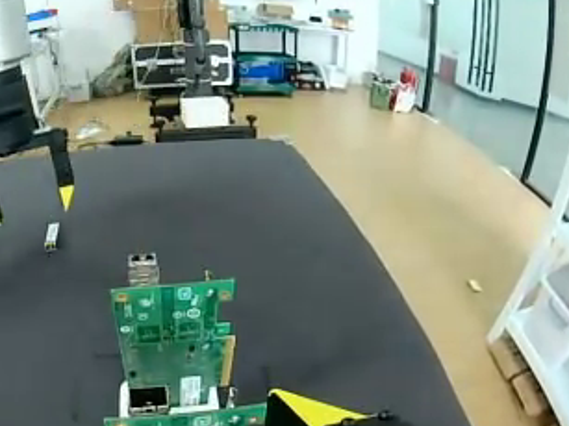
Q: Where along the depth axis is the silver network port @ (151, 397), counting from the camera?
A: 12.7 centimeters
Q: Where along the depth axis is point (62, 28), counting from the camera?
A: 310.6 centimeters
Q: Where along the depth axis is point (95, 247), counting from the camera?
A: 43.2 centimeters
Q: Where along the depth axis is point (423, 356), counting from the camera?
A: 36.0 centimeters
